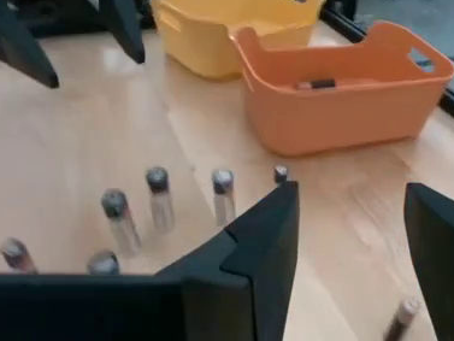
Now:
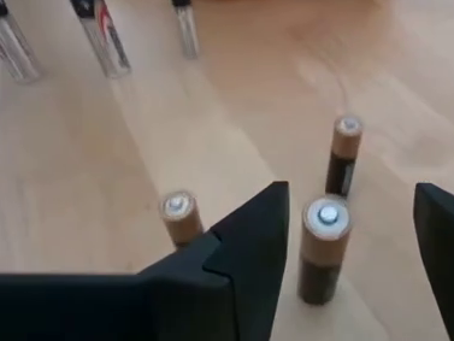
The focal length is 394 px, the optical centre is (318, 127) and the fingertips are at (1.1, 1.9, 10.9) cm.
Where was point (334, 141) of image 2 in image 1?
[398, 313]
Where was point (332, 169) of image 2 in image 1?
[393, 330]
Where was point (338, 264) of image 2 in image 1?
out of view
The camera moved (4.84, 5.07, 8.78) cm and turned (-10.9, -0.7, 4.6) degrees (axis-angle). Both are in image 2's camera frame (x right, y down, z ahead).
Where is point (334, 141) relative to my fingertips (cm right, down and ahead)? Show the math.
Match in image 1: (398, 313)
Lens distortion: small
Corrected for the turn = (398, 313) rotated by (10.9, 0.7, -4.6) degrees = (409, 222)
Shift in y = 222 − 141 = 81 px
Pixels from centre = 222 − 127 = 95 px
Depth = (focal length × move down − pixels from centre × move ahead) / shift = (394 × 5.07 − 95 × 8.78) / 81 = (1997.58 − 834.1) / 81 = 1163.48 / 81 = 14.4 cm
Right of the camera = (x − centre x) × depth / focal length = (334 − 318) × 14.4 / 394 = 0.6 cm
Down from the camera = (y − centre y) × depth / focal length = (141 − 127) × 14.4 / 394 = 0.5 cm
From the fingertips = (right, down, depth) − fingertips = (0.6, 0.5, 14.4) − (1.1, 1.9, 10.9) = (-0.5, -1.4, 3.5) cm
Between the fingers? no
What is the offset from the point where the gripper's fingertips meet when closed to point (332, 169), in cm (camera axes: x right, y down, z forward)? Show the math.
Match in image 1: (393, 330)
Lens distortion: small
Corrected for the turn = (393, 330) rotated by (10.9, 0.7, -4.6) degrees = (404, 237)
Shift in x = 404 − 332 = 72 px
Pixels from centre = 404 − 318 = 86 px
Depth = (focal length × move right − pixels from centre × move ahead) / shift = (394 × 4.84 − 86 × 8.78) / 72 = (1906.96 − 755.08) / 72 = 1151.88 / 72 = 16.0 cm
Right of the camera = (x − centre x) × depth / focal length = (332 − 318) × 16.0 / 394 = 0.6 cm
Down from the camera = (y − centre y) × depth / focal length = (169 − 127) × 16.0 / 394 = 1.7 cm
From the fingertips = (right, down, depth) − fingertips = (0.6, 1.7, 16.0) − (1.1, 1.9, 10.9) = (-0.5, -0.2, 5.1) cm
Between the fingers? no
